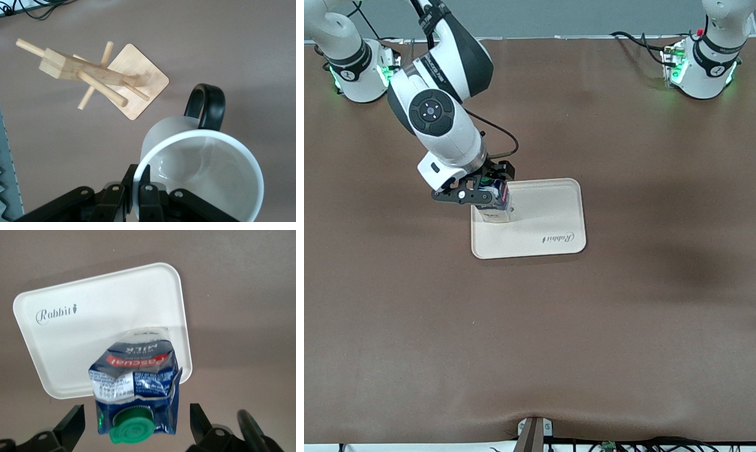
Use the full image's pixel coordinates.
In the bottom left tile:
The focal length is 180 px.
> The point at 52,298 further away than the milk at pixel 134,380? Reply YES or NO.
YES
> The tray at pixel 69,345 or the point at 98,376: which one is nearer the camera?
The point at 98,376 is nearer.
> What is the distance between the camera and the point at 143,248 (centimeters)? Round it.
The camera is 29 cm from the point at 143,248.
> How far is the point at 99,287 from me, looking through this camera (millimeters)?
About 310 mm from the camera.
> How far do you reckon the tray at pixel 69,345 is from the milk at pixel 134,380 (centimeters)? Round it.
Best guess: 26 cm.
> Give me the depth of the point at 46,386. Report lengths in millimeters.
It's about 372 mm away.
